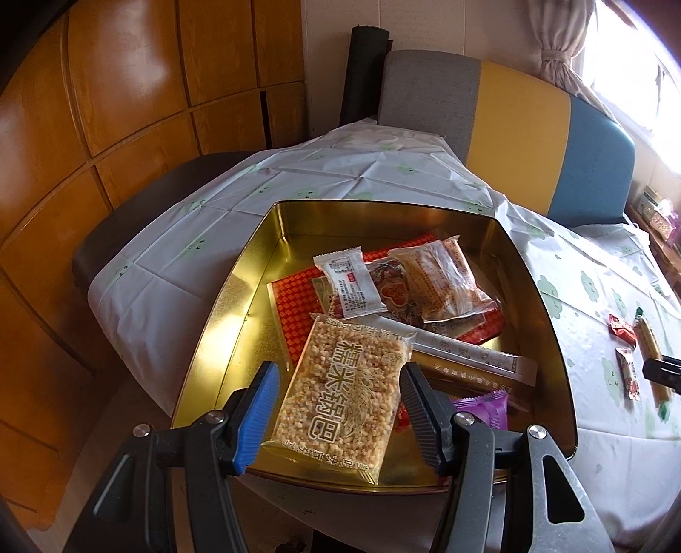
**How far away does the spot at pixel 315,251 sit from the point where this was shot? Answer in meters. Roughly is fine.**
roughly 0.31 meters

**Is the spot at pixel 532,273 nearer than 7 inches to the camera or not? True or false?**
false

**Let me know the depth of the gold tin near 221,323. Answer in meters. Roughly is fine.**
roughly 0.20 meters

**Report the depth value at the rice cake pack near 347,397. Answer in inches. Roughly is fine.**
roughly 6 inches

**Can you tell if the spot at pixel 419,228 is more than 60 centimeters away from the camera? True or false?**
false

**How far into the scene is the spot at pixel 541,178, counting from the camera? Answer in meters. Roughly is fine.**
roughly 0.67 meters

